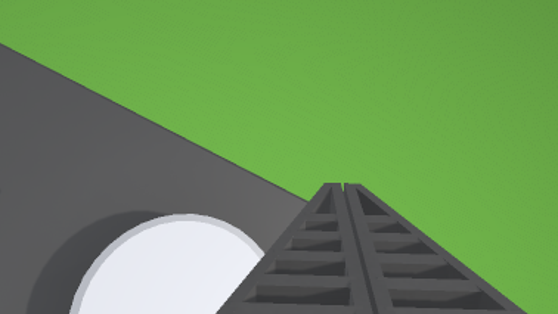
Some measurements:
distance camera the can @ (152, 298)
Give it in cm. Answer in a sentence. In camera coordinates, the can @ (152, 298) has a depth of 18.1 centimetres.
Which is closer: the spot at pixel (343, 168), the spot at pixel (242, 227)? Answer in a sentence. Of the spot at pixel (343, 168) and the spot at pixel (242, 227), the lower depth value goes to the spot at pixel (242, 227).
Is the distance from the camera to the spot at pixel (21, 130) greater than the distance to the spot at pixel (363, 140)? Return a boolean. False
Determine the distance from the can @ (152, 298) to the spot at pixel (363, 140). Give it in cm. Answer in a sentence. The Euclidean distance from the can @ (152, 298) to the spot at pixel (363, 140) measures 113.0 centimetres.
Determine whether the spot at pixel (211, 16) is positioned farther from the camera than the spot at pixel (127, 149). Return a boolean. True
Give me the depth of the spot at pixel (182, 67). Give it in cm. Answer in a sentence. In camera coordinates, the spot at pixel (182, 67) has a depth of 122.8 centimetres.
What's the 3D distance the spot at pixel (211, 16) to the spot at pixel (242, 227) (cm)? Answer in a sentence. Measured point to point, the spot at pixel (211, 16) and the spot at pixel (242, 227) are 118.1 centimetres apart.
